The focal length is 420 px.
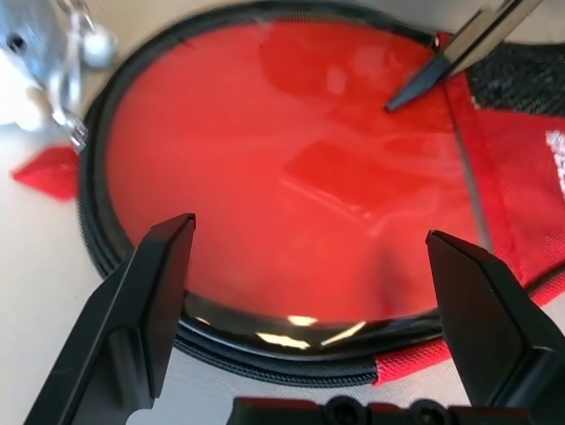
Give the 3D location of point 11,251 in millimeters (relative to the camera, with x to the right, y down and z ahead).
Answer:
(-109, 16, 164)

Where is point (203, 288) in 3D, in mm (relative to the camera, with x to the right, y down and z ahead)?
(-28, 27, 146)

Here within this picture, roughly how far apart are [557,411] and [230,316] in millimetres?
95

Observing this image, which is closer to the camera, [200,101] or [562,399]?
[562,399]

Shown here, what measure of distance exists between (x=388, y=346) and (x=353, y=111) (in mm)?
103

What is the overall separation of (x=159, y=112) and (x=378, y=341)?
131mm

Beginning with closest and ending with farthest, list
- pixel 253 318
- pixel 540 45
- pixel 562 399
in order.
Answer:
pixel 562 399 < pixel 253 318 < pixel 540 45

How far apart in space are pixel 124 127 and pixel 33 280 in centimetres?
7.2

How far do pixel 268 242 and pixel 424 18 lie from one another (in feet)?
0.56

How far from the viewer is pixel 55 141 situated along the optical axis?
0.19 meters

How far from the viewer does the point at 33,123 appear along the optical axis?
0.19 meters

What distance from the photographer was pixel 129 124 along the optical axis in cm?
17.9

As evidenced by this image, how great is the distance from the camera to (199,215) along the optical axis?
0.16m

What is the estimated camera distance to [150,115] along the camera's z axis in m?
0.18

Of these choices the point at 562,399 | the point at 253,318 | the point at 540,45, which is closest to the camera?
the point at 562,399

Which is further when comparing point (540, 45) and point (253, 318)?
point (540, 45)

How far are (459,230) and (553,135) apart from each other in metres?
0.06

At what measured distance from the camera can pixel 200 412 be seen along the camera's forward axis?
0.14m

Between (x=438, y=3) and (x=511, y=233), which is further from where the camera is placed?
(x=438, y=3)

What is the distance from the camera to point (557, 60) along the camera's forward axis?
0.677 ft

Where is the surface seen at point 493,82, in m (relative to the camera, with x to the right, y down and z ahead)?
(0.097, -0.060, 0.193)

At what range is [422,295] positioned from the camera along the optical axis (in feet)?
0.49

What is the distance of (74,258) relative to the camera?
0.536 feet
